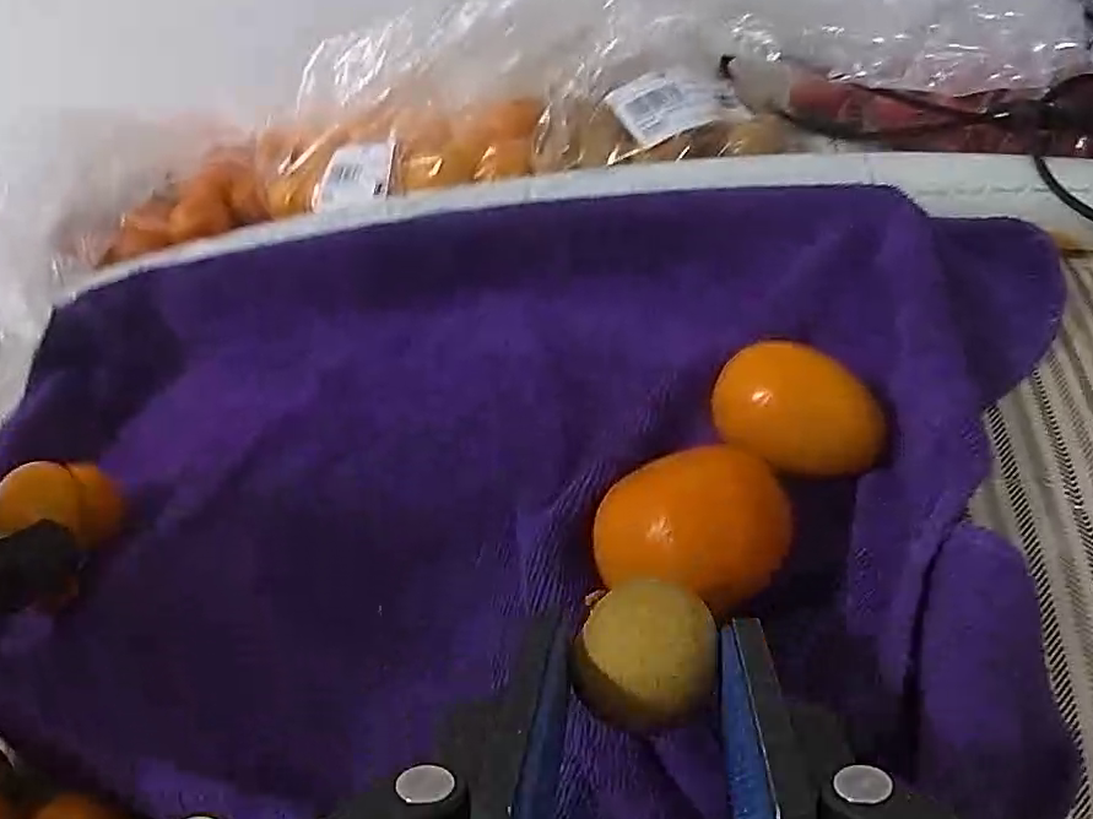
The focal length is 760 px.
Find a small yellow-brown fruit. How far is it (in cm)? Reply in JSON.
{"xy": [644, 649], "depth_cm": 11.7}
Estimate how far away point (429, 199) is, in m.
0.276
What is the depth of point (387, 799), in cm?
7.5
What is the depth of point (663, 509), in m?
0.146
